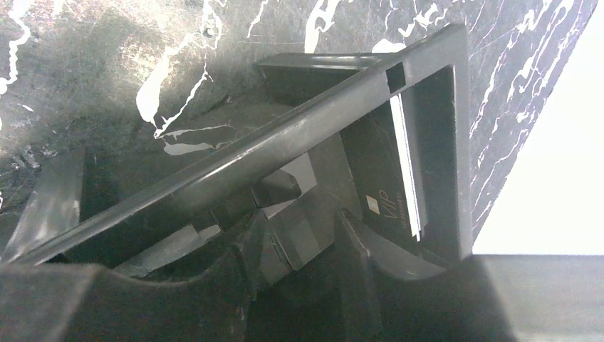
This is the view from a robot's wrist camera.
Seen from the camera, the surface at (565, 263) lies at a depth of 3.3 cm.
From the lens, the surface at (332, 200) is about 17.6 cm away.
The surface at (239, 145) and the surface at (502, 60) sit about 27.2 cm from each other.
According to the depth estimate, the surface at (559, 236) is 31.2 cm from the camera.
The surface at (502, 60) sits 25.8 cm from the camera.
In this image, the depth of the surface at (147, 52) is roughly 11.9 cm.
